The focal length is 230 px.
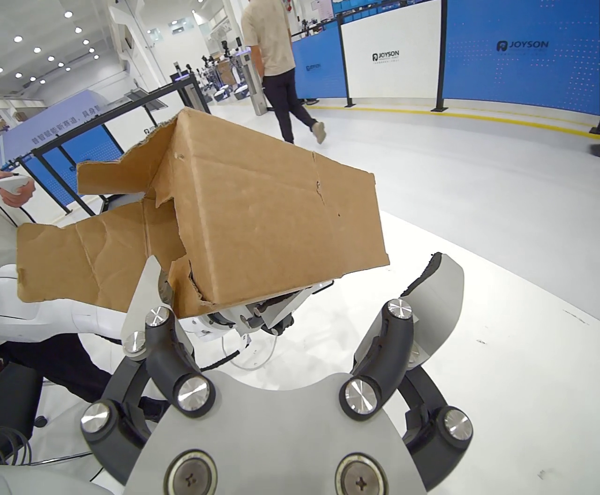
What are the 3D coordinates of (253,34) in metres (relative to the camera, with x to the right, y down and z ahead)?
(-0.220, -1.716, 1.753)

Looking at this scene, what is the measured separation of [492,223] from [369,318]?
1323 mm

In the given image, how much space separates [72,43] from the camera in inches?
151.70

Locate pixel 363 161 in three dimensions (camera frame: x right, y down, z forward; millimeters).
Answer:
(755, -766, 2058)

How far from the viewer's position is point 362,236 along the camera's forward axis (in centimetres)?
14.4

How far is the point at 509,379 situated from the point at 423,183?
163.6cm

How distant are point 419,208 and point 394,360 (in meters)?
1.638

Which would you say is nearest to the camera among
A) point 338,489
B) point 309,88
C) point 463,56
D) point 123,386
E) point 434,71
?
point 338,489

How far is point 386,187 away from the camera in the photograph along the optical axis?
5.540 feet

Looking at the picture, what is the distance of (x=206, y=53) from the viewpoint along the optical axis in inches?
178.44

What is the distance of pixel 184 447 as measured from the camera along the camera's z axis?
4.9 cm

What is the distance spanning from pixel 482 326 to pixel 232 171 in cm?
42.6

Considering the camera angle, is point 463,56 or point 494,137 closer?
point 494,137

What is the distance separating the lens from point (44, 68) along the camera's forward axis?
386.6 centimetres

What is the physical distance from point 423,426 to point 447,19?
311.9 cm

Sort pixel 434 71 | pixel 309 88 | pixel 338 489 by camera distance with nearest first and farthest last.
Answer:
pixel 338 489 → pixel 434 71 → pixel 309 88

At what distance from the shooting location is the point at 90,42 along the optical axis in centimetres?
401.7

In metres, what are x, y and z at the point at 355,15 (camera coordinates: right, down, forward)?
(0.931, -2.846, 2.568)

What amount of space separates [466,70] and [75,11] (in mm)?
5982

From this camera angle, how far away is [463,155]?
1659 mm

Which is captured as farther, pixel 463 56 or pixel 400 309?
pixel 463 56

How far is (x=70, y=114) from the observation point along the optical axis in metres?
3.927

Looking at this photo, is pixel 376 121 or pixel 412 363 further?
pixel 376 121
